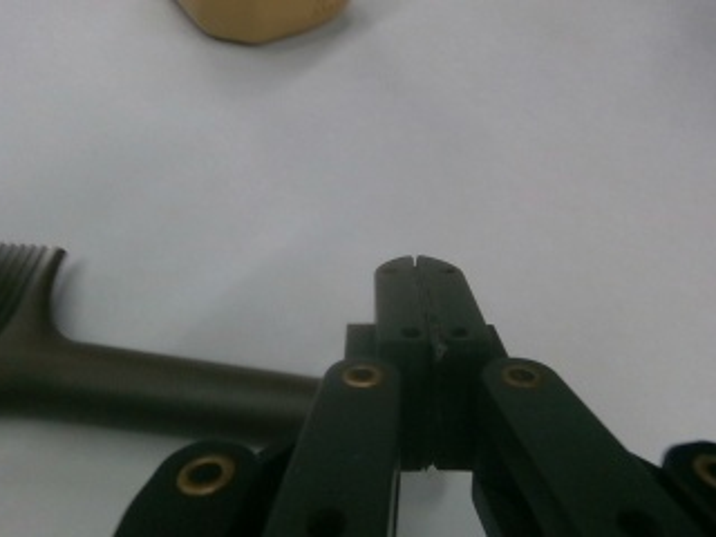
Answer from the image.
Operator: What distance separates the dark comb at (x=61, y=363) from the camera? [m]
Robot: ~0.114 m.
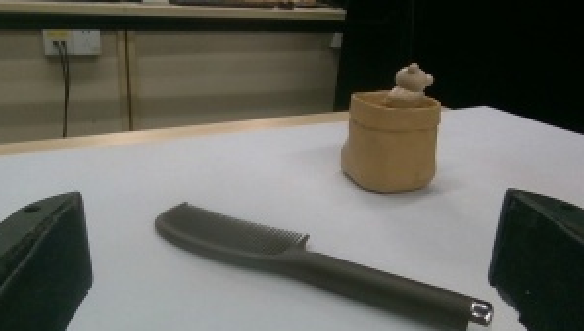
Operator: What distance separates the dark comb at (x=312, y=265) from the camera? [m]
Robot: ~0.254 m.
